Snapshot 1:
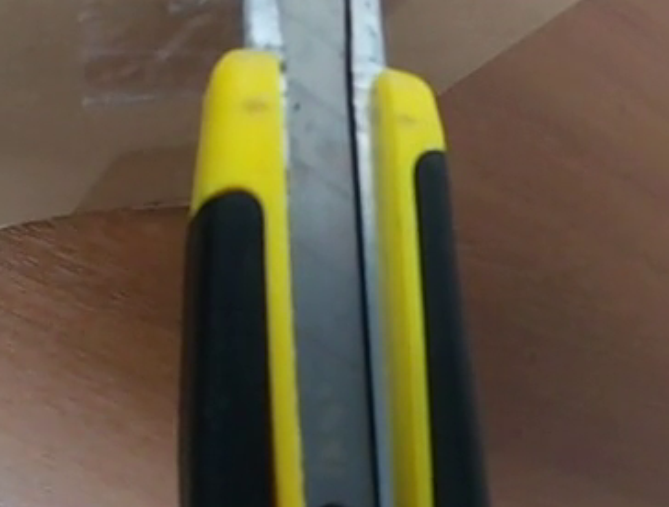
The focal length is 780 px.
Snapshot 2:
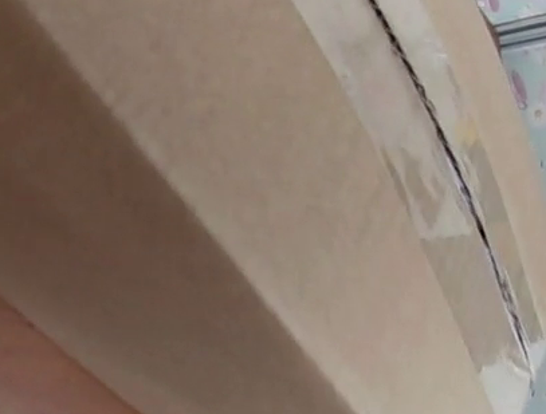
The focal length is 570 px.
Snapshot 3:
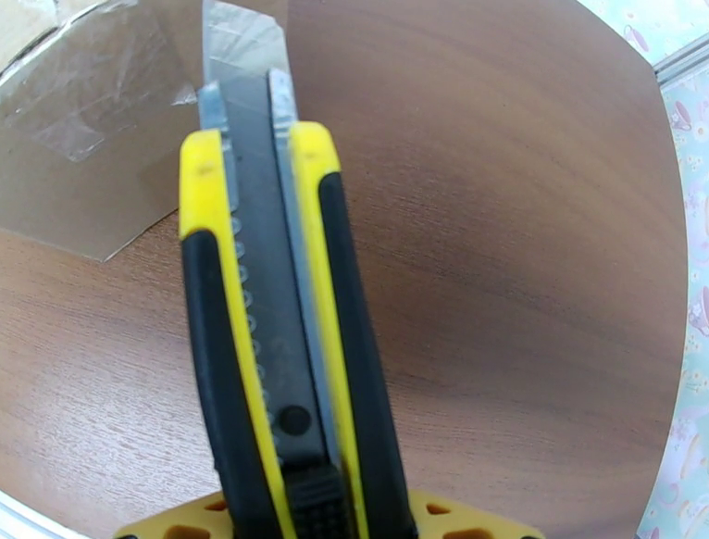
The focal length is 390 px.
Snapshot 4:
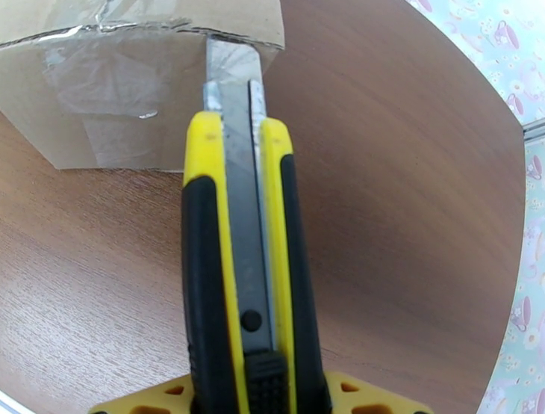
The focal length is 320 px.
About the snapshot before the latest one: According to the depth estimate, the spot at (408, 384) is 0.225 m from the camera.
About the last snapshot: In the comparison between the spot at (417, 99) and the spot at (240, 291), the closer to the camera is the spot at (240, 291).
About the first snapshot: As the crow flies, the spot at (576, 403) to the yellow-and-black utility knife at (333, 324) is 0.236 m.
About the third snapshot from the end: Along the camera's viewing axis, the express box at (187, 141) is 0.079 m out.
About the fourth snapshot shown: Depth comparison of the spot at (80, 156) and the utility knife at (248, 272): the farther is the spot at (80, 156).
